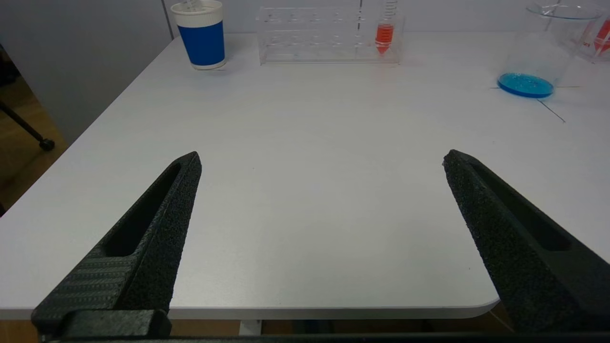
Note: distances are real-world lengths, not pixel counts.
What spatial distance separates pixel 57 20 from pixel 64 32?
25mm

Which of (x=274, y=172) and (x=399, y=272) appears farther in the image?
(x=274, y=172)

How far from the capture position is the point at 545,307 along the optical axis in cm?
6.9

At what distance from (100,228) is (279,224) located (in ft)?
0.522

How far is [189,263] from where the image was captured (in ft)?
0.795

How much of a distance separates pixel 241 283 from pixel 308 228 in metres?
0.071

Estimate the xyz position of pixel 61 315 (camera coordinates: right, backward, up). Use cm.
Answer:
(-4.8, -6.1, -2.9)

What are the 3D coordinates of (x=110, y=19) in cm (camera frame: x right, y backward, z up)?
(-42.6, -67.8, 33.3)

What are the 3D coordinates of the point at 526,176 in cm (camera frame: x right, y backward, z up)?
(22.5, -30.4, -0.8)

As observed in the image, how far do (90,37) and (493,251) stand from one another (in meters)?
0.898

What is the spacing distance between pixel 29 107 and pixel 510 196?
8.843ft

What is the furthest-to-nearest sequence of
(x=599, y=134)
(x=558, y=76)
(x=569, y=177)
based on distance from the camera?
(x=558, y=76), (x=599, y=134), (x=569, y=177)

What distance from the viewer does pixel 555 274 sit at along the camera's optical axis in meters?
0.067

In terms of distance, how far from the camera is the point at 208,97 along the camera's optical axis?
445mm

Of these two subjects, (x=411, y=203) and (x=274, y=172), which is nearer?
(x=411, y=203)

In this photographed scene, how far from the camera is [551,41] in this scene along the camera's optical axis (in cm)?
37.8

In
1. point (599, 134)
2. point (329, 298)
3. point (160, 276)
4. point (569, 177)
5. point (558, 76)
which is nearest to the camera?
point (160, 276)

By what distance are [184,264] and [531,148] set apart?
14.73 inches

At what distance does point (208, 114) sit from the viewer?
16.12 inches

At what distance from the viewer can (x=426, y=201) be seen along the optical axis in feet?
0.932

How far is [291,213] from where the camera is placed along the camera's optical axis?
0.278 meters

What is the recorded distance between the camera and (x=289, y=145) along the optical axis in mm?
354

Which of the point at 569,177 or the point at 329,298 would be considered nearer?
the point at 329,298
